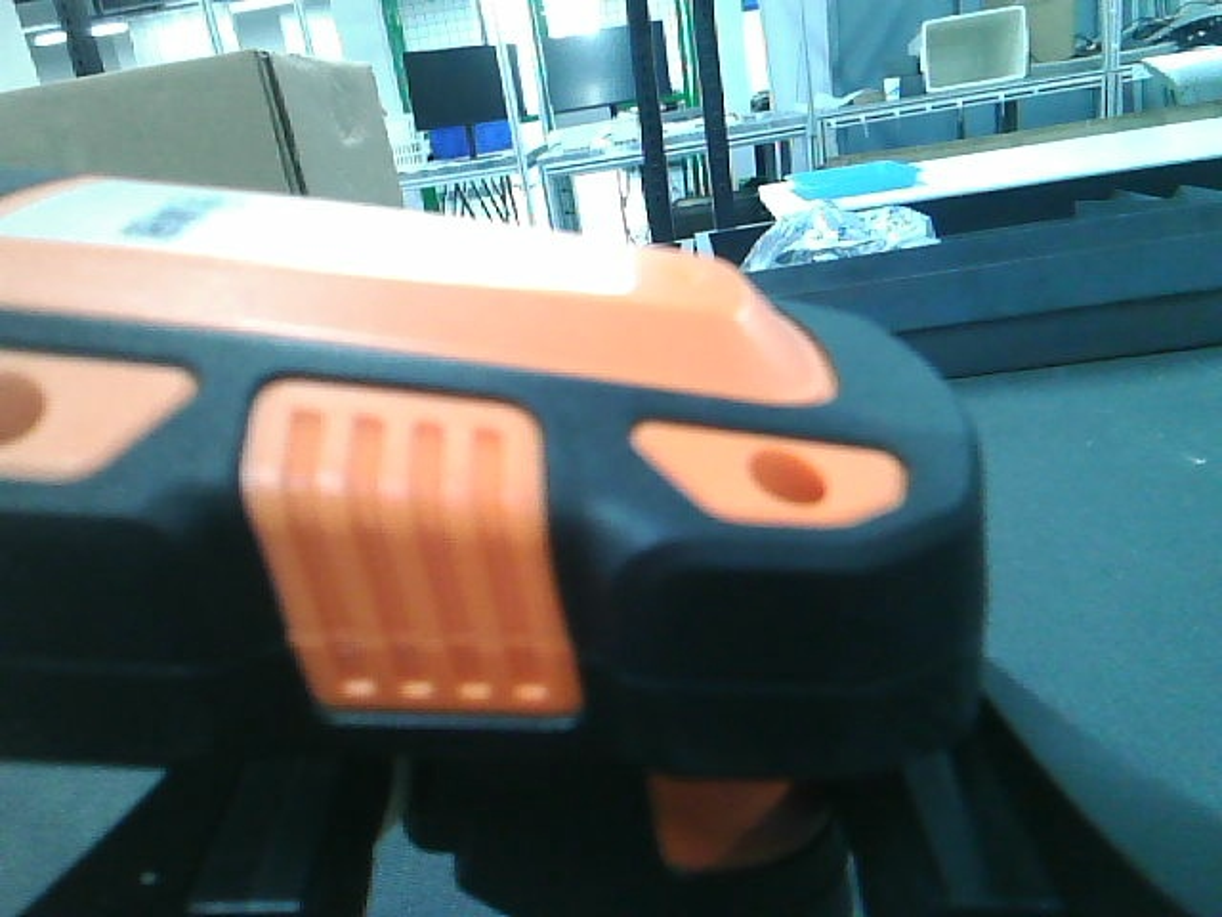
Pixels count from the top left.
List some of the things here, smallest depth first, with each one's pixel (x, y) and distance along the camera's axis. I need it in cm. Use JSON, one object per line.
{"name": "cardboard box", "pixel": [256, 121], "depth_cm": 70.0}
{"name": "clear plastic bag", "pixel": [823, 232], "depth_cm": 143.6}

